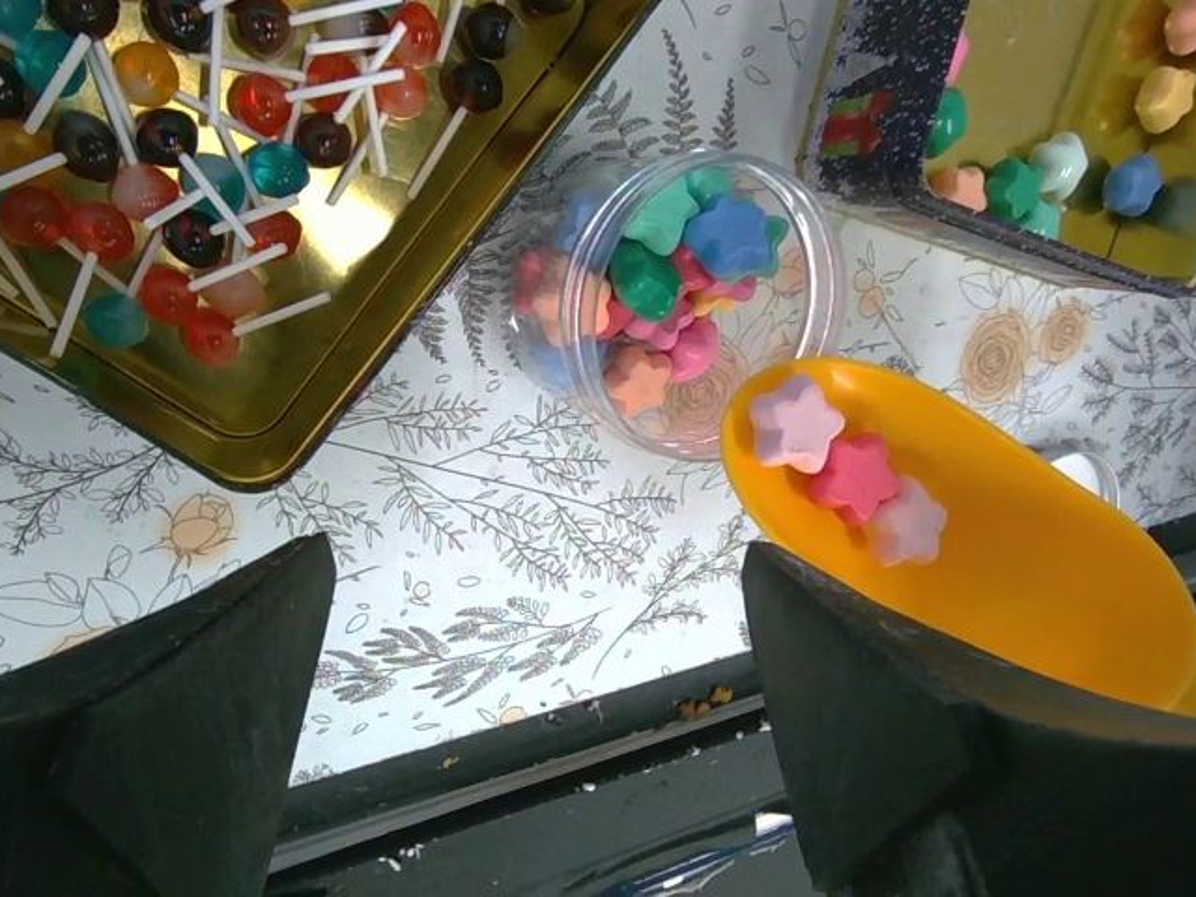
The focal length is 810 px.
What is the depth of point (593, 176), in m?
0.23
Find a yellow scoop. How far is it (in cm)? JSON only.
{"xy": [1054, 587], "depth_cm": 20.1}
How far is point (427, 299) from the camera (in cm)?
18.8
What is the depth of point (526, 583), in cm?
28.6
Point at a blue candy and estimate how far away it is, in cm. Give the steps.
Location: (1131, 185)
Opposite edges: (1116, 214), (1148, 155)
Apparent span = sqrt((1148 - 1116)**2 + (214 - 155)**2) = 67 px
Real span ~ 2.5 cm
Depth = focal length * real span / apparent span = 810 * 2.5 / 67 = 30.2 cm
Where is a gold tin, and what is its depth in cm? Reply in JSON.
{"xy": [240, 419], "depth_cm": 22.9}
